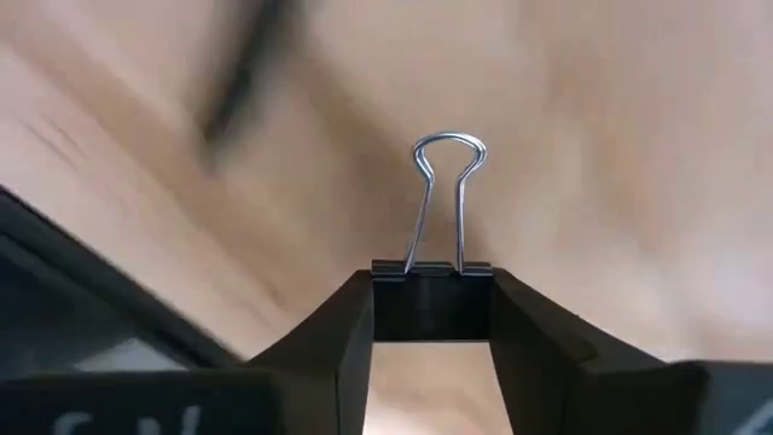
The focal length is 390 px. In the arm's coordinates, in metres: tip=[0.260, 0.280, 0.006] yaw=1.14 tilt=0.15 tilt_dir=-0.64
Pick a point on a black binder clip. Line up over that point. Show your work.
Black binder clip: pixel (431, 300)
Going straight down, the gripper lands at: (431, 286)
Gap right in the image: about 0.000 m
Gap up in the image: about 0.003 m
Image right, in the arm's axes = (cos(yaw), sin(yaw)) = (cos(1.14), sin(1.14)) = (0.418, 0.909)
Image up, in the arm's axes = (-sin(yaw), cos(yaw)) = (-0.909, 0.418)
Move = gap right * image right + gap up * image up = 0.000 * (0.418, 0.909) + 0.003 * (-0.909, 0.418) = (-0.003, 0.001) m
Target = tip + move = (0.260, 0.280) + (-0.003, 0.001) = (0.257, 0.281) m
Length of the move = sqrt((-0.003)^2 + 0.001^2) = 0.003 m
Lined up to begin with (within 0.02 m)? 0.003 < 0.02, so yes
